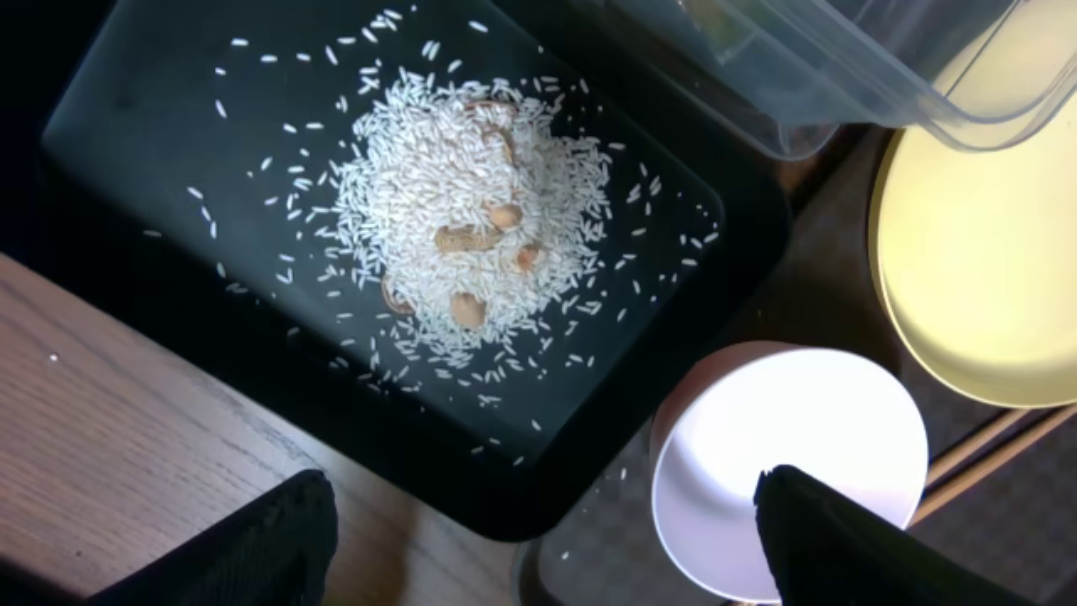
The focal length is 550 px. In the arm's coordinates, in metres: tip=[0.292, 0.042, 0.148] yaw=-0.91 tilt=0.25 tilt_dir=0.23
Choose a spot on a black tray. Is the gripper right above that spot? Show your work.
Black tray: at (143, 143)
Going straight down, the gripper lands at: (504, 303)
Gap right in the picture ≈ -0.145 m
Gap up in the picture ≈ 0.066 m
Picture right, in the arm's axes = (cos(yaw), sin(yaw)) = (cos(-0.91), sin(-0.91)) = (0.614, -0.790)
Picture up, in the arm's axes = (-sin(yaw), cos(yaw)) = (0.790, 0.614)
Move = gap right × picture right + gap up × picture up = -0.145 × (0.614, -0.790) + 0.066 × (0.790, 0.614) = (-0.037, 0.155) m
Goal = tip + move = (0.292, 0.042) + (-0.037, 0.155) = (0.255, 0.197) m
Length of the move = √((-0.037)² + 0.155²) = 0.159 m
Lined up (within 0.02 m)? 0.159 ≥ 0.02, so no
